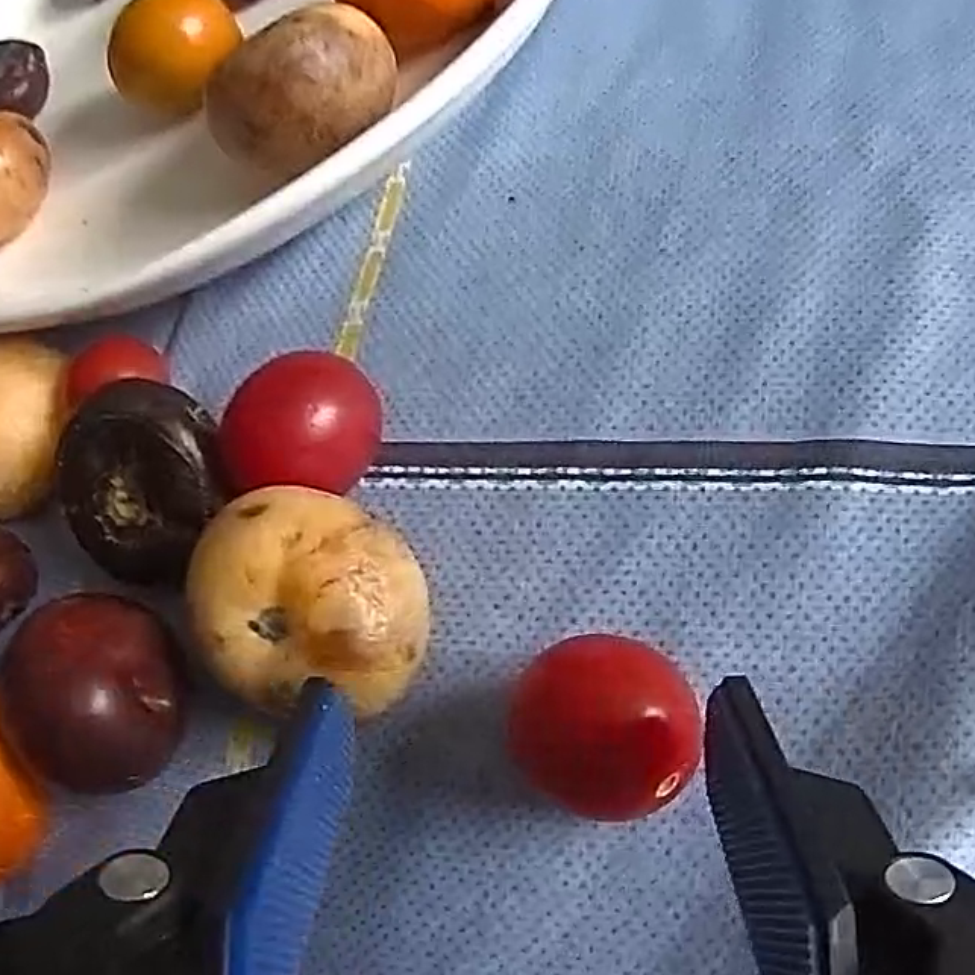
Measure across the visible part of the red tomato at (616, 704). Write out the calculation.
Real span ≈ 2.8 cm
Edge pixels: (565, 806), (646, 645)
Apparent span = √((646 − 565)² + (806 − 645)²) = 180 px
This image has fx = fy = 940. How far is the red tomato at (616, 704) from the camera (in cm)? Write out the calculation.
Distance = focal length × real span ÷ apparent span = 940 × 2.8 ÷ 180 = 14.6 cm
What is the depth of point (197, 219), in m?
0.221
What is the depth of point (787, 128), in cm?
19.9
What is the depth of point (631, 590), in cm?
16.6
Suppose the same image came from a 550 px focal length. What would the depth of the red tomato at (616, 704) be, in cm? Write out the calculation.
Distance = focal length × real span ÷ apparent span = 550 × 2.8 ÷ 180 = 8.6 cm
